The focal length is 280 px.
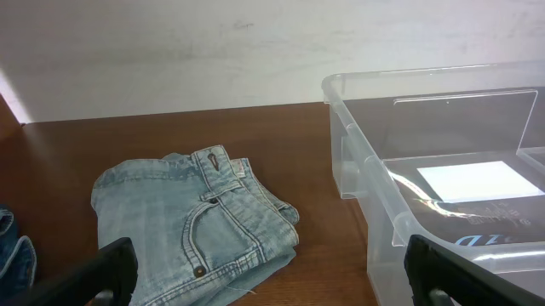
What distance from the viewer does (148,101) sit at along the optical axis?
608 millimetres

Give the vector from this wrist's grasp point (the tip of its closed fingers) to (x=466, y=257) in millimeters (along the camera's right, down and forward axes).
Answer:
(88, 13, 28)

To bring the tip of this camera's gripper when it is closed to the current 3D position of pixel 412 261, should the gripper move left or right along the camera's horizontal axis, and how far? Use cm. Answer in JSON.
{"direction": "right", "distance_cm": 4.7}

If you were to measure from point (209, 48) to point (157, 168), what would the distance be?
312 millimetres

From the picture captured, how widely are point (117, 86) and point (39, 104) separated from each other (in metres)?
0.186

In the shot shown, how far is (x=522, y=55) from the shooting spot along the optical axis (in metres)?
0.580

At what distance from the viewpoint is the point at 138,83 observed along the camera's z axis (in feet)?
1.925

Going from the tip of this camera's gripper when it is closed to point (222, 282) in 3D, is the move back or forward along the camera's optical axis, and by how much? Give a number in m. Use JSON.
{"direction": "forward", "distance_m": 0.126}

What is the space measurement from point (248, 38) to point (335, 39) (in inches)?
6.84

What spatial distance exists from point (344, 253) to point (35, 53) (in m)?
0.683

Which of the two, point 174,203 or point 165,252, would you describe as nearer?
point 165,252

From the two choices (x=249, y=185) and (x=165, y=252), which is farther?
(x=249, y=185)

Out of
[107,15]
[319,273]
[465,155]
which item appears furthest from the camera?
[107,15]

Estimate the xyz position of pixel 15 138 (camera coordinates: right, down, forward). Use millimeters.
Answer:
(-530, -31, 563)

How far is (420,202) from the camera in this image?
1.101 feet

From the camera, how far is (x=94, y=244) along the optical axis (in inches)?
12.59

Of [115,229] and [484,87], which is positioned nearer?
[115,229]

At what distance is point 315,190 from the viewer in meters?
0.374

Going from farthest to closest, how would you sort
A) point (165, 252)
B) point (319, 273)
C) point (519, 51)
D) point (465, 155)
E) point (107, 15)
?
point (519, 51) > point (107, 15) > point (465, 155) > point (319, 273) > point (165, 252)

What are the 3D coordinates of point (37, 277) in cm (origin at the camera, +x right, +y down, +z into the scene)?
(-24.4, 12.8, 28.4)

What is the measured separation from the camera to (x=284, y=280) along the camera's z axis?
268 mm

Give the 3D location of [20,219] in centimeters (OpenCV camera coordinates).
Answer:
(-33.4, 8.7, 36.2)

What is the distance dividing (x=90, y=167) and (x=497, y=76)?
610 millimetres

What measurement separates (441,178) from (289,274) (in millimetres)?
244

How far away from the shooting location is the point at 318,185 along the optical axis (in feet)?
1.255

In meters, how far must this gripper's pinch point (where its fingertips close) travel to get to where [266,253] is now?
0.155

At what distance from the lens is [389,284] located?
207 millimetres
